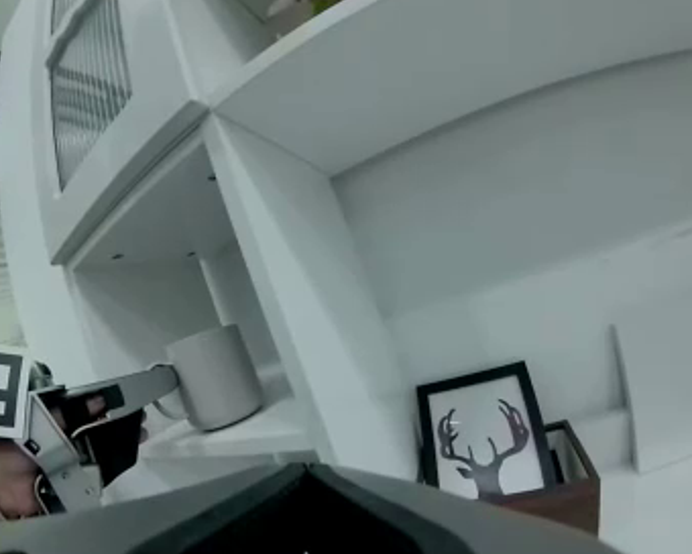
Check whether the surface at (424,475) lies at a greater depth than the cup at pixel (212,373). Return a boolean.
true
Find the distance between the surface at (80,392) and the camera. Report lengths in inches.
about 6.9 inches
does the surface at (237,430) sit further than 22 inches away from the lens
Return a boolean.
false
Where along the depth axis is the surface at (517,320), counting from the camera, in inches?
about 14.6 inches
